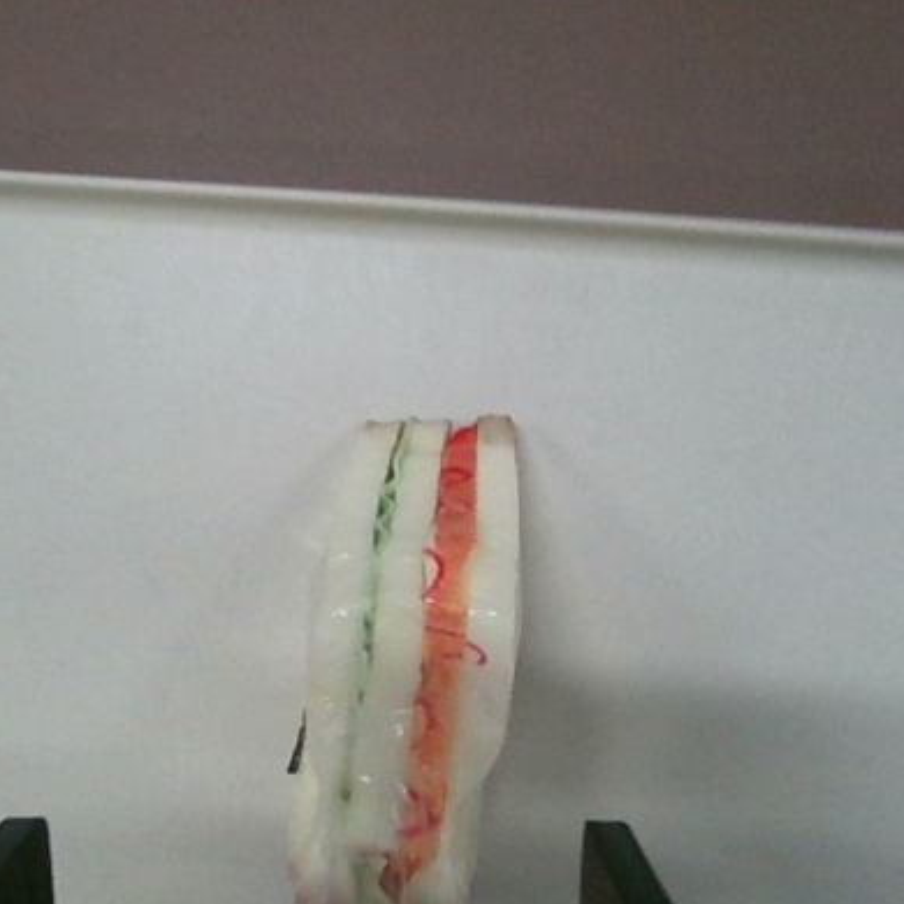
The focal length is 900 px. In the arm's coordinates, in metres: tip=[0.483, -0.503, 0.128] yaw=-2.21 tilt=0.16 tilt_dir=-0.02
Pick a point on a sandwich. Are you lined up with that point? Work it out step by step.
Sandwich: pixel (409, 647)
Spot straight below the gripper: (358, 757)
Offset right in the picture ≈ 0.013 m
Offset up in the picture ≈ 0.026 m
Picture right, in the arm's axes = (cos(yaw), sin(yaw)) = (cos(-2.21), sin(-2.21)) = (-0.597, -0.803)
Picture up, in the arm's axes = (-sin(yaw), cos(yaw)) = (0.803, -0.597)
Move = offset right · picture right + offset up · picture up = 0.013 · (-0.597, -0.803) + 0.026 · (0.803, -0.597) = (0.013, -0.026) m
New position = tip + move = (0.483, -0.503) + (0.013, -0.026) = (0.496, -0.529) m
Distance to move = √(0.013² + (-0.026)²) = 0.029 m
Lined up (within 0.02 m)? 0.029 ≥ 0.02, so no
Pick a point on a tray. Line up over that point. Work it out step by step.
Tray: pixel (61, 441)
Spot straight below the gripper: (358, 757)
Offset right in the picture ≈ -0.103 m
Offset up in the picture ≈ 0.082 m
Picture right, in the arm's axes = (cos(yaw), sin(yaw)) = (cos(-2.21), sin(-2.21)) = (-0.597, -0.803)
Picture up, in the arm's axes = (-sin(yaw), cos(yaw)) = (0.803, -0.597)
Move = offset right · picture right + offset up · picture up = -0.103 · (-0.597, -0.803) + 0.082 · (0.803, -0.597) = (0.127, 0.034) m
New position = tip + move = (0.483, -0.503) + (0.127, 0.034) = (0.610, -0.469) m
Distance to move = √(0.127² + 0.034²) = 0.131 m
Lined up before moving (within 0.02 m)? 0.131 ≥ 0.02, so no
